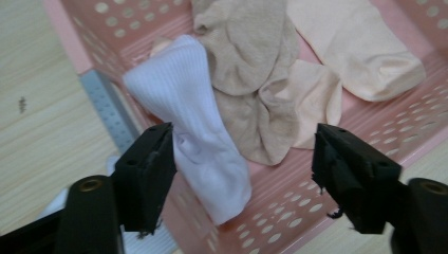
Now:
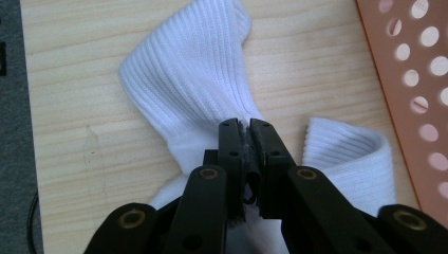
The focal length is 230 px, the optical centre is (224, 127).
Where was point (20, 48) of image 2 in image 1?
out of view
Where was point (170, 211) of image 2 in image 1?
on the gripper
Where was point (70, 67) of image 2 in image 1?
out of view
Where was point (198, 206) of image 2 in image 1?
on the gripper
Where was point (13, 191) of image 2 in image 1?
out of view
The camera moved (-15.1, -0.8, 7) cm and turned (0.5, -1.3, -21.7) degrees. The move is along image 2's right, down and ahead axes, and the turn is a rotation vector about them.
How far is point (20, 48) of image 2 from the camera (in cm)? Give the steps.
In image 1: out of view, so can't triangulate
Estimated depth ≈ 75.9 cm
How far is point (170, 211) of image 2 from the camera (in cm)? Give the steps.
In image 1: it moves with the camera, so can't triangulate
Estimated depth ≈ 6.8 cm
